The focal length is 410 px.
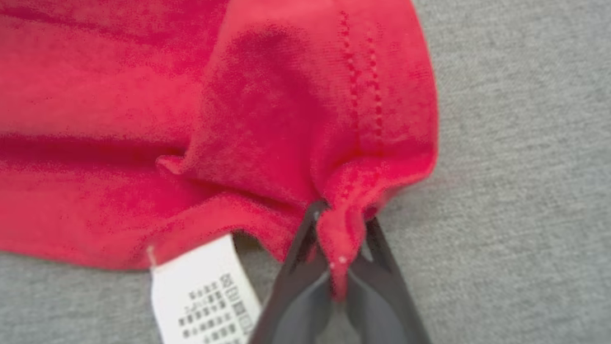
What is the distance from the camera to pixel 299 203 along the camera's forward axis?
0.339 feet

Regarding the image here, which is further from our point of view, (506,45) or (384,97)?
(506,45)

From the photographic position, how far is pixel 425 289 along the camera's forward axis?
94 mm

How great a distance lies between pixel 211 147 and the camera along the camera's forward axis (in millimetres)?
98

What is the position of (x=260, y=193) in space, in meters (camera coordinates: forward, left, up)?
(0.105, 0.011, -0.006)

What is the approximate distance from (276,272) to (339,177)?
0.094 ft

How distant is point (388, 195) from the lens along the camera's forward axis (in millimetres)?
94

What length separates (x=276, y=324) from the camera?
6.8 centimetres

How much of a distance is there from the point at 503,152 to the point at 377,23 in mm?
51

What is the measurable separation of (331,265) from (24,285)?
0.087m

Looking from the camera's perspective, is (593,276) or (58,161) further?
(58,161)

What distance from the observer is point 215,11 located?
11.1 centimetres

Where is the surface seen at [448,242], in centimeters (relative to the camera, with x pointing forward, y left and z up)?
(9.9, -3.5, -1.7)

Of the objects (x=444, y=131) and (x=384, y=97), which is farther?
(x=444, y=131)

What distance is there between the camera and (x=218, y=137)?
9.6 cm

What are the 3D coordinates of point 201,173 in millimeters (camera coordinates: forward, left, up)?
(103, 26, 0)

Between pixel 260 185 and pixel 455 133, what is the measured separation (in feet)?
0.187

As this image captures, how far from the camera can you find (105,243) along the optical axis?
0.353 feet

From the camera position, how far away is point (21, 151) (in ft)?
0.389

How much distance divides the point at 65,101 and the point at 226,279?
65 mm

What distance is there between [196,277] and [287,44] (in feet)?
0.192
